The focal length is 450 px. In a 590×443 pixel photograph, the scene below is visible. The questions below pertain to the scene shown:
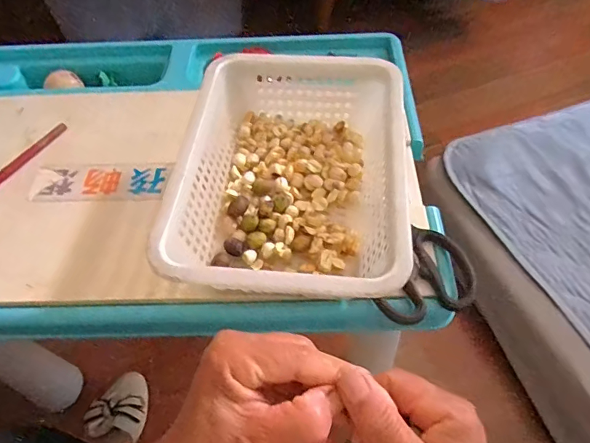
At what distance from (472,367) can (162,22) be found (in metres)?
1.067

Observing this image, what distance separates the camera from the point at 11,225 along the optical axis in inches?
18.61

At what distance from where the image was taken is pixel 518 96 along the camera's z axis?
1.244 metres

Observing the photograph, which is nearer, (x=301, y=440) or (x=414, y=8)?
(x=301, y=440)

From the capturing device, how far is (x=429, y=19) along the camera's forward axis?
1.225 m

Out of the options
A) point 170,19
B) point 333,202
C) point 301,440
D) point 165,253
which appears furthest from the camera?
point 170,19

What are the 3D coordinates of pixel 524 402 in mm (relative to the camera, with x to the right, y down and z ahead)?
(370, 292, 732)

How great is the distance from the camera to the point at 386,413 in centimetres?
22.7

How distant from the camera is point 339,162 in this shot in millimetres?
465

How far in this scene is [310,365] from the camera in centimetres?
24.0

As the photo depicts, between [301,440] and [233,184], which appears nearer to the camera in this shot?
[301,440]

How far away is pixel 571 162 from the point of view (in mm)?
867

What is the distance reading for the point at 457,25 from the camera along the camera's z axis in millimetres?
1230

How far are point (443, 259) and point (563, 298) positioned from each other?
41.6 centimetres

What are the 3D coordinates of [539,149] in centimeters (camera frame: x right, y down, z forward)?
(47.1, -13.9, 87.5)

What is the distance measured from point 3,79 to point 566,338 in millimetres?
907

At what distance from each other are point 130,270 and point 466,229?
632 millimetres

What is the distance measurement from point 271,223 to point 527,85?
3.663 ft

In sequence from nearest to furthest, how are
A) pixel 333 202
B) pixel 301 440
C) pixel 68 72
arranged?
pixel 301 440 < pixel 333 202 < pixel 68 72

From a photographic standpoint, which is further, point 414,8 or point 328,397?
point 414,8

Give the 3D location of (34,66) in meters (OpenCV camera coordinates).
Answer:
(-0.362, -0.215, 0.628)

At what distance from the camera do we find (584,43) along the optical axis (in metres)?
1.223

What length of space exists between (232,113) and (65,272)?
23.0 centimetres
